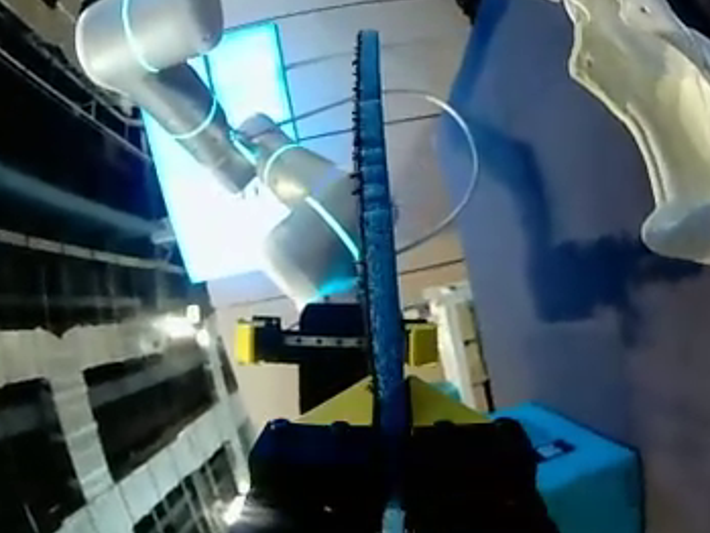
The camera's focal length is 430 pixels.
> The insole seen at (375, 224) — depth? Reply in plain English.
The insole seen at (375, 224) sits about 0.10 m away.
> Pixel (452, 230) — depth? Reply in plain English.
Pixel (452, 230) sits about 2.29 m away.
> Pixel (346, 147) — depth? Reply in plain English.
Pixel (346, 147) sits about 2.24 m away.
> Pixel (261, 375) — depth? Reply in plain English.
Pixel (261, 375) sits about 2.46 m away.
